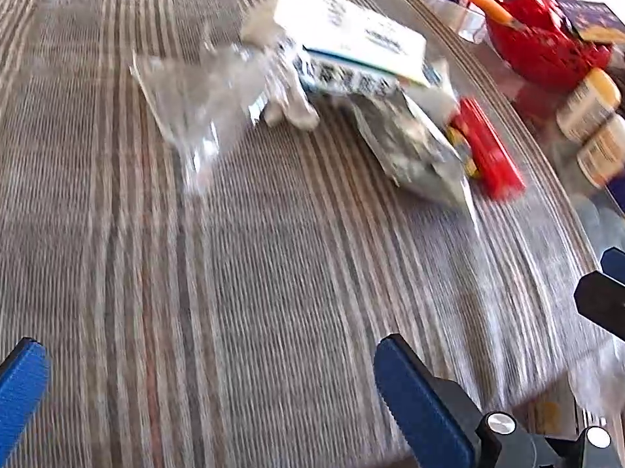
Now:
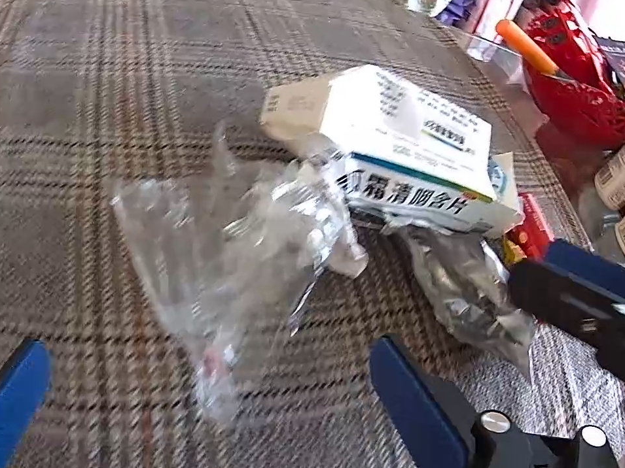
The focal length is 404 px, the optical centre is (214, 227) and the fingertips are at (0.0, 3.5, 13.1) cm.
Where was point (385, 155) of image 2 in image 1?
[332, 50]
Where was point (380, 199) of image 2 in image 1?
[331, 83]
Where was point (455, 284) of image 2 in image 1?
[396, 144]
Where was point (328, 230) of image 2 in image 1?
[283, 86]
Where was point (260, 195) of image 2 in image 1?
[231, 60]
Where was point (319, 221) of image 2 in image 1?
[276, 80]
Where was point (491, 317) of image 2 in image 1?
[432, 172]
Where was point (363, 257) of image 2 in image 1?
[314, 113]
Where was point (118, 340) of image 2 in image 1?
[129, 156]
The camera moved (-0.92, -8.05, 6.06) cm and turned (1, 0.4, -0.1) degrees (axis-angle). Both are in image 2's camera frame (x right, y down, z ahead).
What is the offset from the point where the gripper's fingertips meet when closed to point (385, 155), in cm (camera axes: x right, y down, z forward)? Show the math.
Match in image 1: (332, 50)
Lens distortion: too large to triangulate
Depth ≈ 18.9 cm
Right of the camera ≈ 8.7 cm
Down from the camera ≈ -3.6 cm
From the fingertips = (right, down, depth) − fingertips = (8.7, -3.6, 18.9) − (0.0, 3.5, 13.1) = (8.7, -7.1, 5.8) cm
Between the fingers? no
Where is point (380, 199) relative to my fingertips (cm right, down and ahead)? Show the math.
Match in image 1: (331, 83)
Lens distortion: too large to triangulate
Depth ≈ 20.1 cm
Right of the camera ≈ 8.8 cm
Down from the camera ≈ -1.5 cm
From the fingertips = (right, down, depth) − fingertips = (8.8, -1.5, 20.1) − (0.0, 3.5, 13.1) = (8.8, -5.0, 7.0) cm
Between the fingers? no
